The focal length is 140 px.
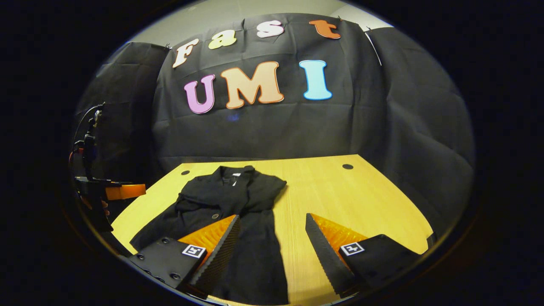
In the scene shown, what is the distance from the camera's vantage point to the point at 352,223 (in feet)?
0.883

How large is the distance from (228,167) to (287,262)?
22.87 inches

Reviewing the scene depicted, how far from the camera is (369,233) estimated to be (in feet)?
0.724

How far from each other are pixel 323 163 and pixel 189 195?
0.565 meters

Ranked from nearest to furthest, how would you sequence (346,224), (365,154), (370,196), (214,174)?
(346,224) → (370,196) → (214,174) → (365,154)

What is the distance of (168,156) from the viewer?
41.25 inches

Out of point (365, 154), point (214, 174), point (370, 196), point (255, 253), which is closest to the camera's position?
point (255, 253)

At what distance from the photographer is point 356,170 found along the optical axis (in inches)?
19.98

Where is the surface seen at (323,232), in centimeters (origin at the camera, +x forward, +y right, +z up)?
(10.1, 4.7, -6.5)

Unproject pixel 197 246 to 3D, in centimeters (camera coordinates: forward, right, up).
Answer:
(7.8, -5.3, -6.8)

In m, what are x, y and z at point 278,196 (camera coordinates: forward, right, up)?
(0.421, 0.031, -0.105)

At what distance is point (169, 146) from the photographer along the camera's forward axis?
3.293 feet

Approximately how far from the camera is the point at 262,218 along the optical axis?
0.325 meters

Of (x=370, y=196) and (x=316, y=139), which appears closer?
(x=370, y=196)

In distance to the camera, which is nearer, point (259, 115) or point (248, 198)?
point (248, 198)

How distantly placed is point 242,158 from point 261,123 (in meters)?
0.305

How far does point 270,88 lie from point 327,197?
723 mm

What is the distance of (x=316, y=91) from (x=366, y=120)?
368 mm

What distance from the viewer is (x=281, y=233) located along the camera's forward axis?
28.0 cm

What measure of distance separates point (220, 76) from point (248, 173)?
75.8 cm

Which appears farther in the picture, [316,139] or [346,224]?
[316,139]

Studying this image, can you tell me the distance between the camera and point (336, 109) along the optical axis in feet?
2.245

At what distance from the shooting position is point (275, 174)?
0.567m
